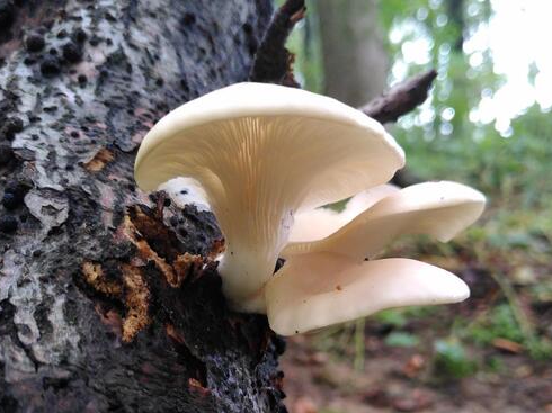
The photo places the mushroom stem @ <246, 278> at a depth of twenty-five centimetres.
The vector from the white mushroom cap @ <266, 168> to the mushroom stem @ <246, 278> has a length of three centimetres.
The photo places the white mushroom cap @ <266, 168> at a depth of twenty-four centimetres.
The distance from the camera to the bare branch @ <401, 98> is thirty-one centimetres.
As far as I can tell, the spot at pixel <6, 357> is twenty-two centimetres from the camera.
